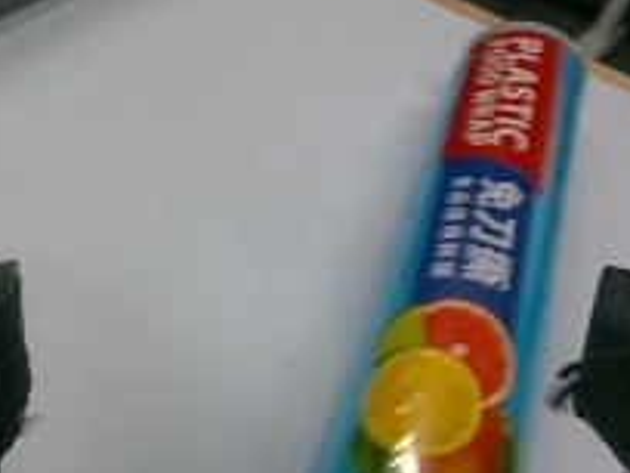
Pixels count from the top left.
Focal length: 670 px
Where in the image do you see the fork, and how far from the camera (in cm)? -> I don't see a fork.
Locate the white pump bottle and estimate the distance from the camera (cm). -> This photo doesn't show any white pump bottle.
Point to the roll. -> (446,409)
